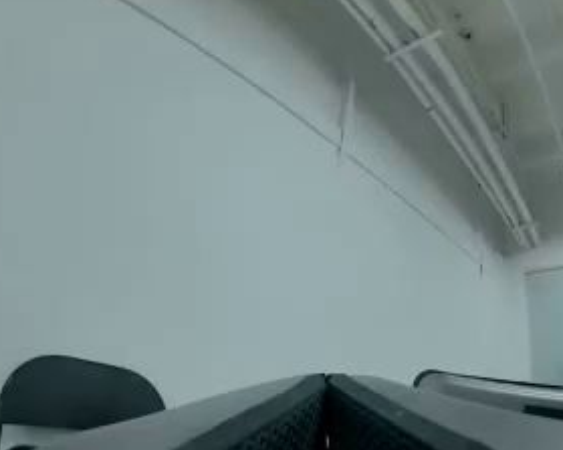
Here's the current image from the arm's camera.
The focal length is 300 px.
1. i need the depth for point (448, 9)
2073 mm.
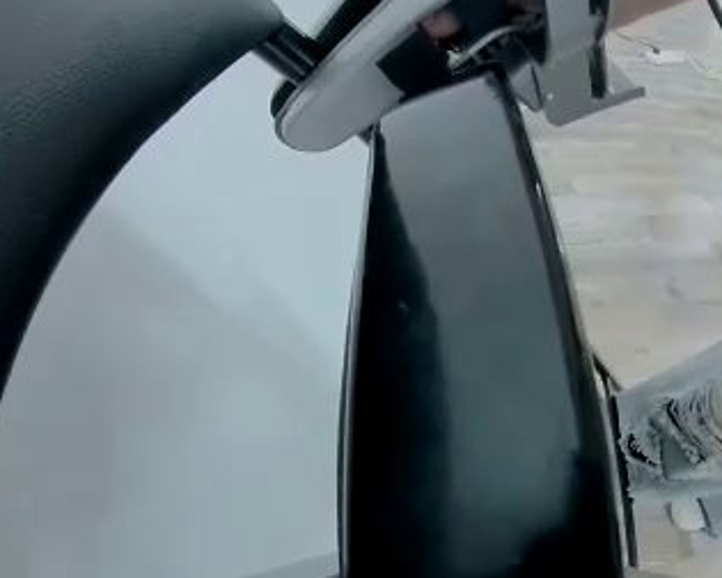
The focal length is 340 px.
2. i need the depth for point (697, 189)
702 mm.
